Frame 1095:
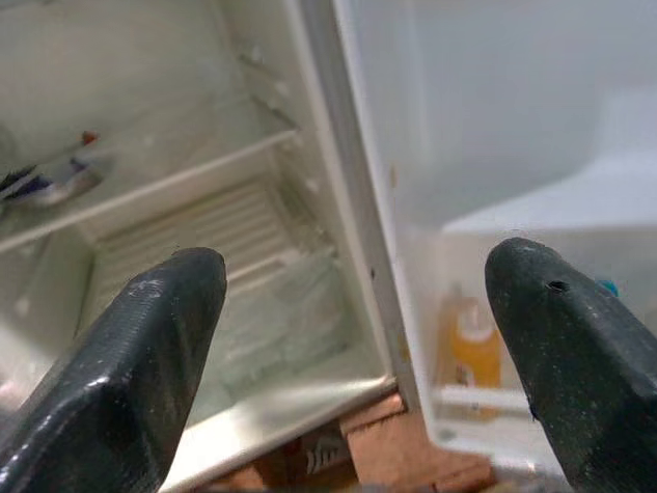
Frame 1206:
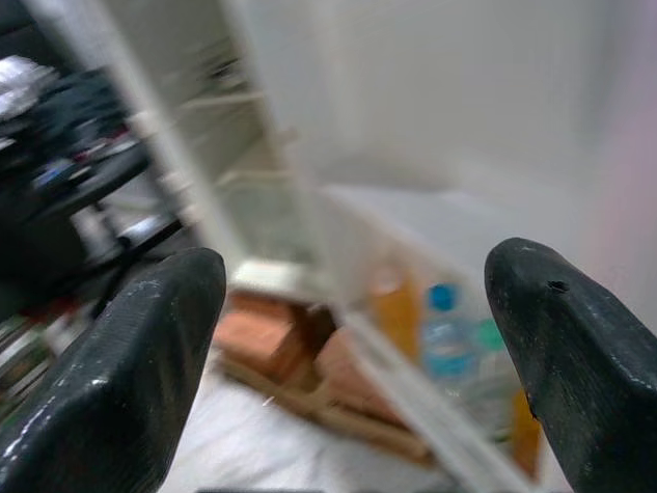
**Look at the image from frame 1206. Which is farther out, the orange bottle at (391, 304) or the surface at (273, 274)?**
the surface at (273, 274)

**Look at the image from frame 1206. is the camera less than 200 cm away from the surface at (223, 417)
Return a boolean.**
true

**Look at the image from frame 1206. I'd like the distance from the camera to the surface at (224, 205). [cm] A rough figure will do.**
88 cm

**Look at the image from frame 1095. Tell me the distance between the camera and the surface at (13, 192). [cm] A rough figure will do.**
48 cm

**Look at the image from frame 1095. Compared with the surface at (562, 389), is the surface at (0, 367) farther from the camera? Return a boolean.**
true

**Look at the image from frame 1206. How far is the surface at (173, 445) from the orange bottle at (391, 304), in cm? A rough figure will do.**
45 cm

